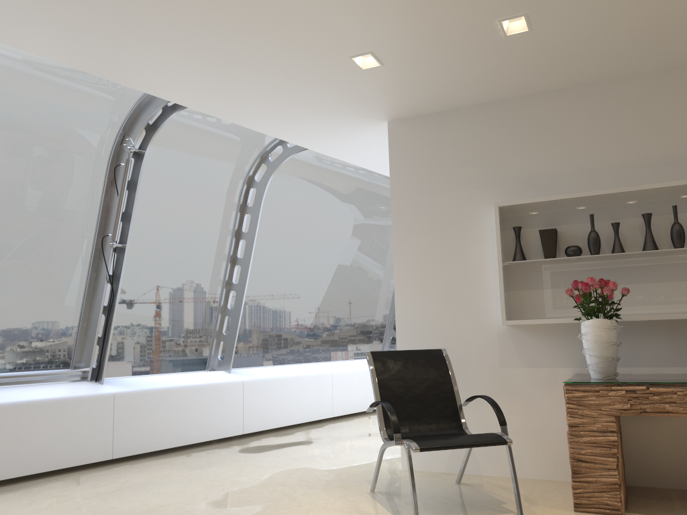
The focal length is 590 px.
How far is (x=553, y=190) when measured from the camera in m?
4.49

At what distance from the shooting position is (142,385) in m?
5.68

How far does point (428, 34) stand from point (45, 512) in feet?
12.7

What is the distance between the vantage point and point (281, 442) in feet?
20.3

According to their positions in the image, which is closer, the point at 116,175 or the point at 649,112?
the point at 649,112

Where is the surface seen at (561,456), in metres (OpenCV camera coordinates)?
(1.56, 1.43, 4.27)

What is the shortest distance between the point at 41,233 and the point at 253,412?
2.91 m

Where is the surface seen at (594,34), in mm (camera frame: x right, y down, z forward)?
(1576, -1403, 3743)

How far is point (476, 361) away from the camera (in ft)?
15.1

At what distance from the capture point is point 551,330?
4.39 metres

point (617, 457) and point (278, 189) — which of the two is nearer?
point (617, 457)

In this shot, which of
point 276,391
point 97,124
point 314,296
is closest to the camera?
point 97,124

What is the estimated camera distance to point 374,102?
471 cm

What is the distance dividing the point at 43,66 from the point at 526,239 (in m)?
3.89

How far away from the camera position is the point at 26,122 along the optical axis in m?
4.84

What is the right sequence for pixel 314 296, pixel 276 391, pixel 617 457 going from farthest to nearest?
pixel 314 296 > pixel 276 391 > pixel 617 457

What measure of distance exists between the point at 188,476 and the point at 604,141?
4099 millimetres

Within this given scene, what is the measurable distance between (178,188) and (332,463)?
311 cm

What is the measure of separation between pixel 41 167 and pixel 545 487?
4.68 metres

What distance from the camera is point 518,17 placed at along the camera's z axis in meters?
3.52

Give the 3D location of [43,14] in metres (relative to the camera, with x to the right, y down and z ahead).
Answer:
(-1.68, -1.36, 3.34)

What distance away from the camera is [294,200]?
24.2 feet

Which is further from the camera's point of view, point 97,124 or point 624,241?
point 97,124
